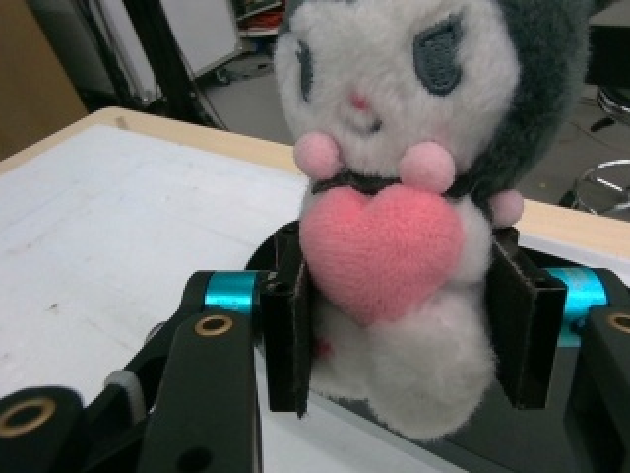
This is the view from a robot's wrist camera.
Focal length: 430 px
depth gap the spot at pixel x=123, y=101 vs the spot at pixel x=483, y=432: 1064mm
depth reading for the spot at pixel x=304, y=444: 261mm
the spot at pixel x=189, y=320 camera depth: 71mm
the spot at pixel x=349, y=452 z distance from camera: 252mm
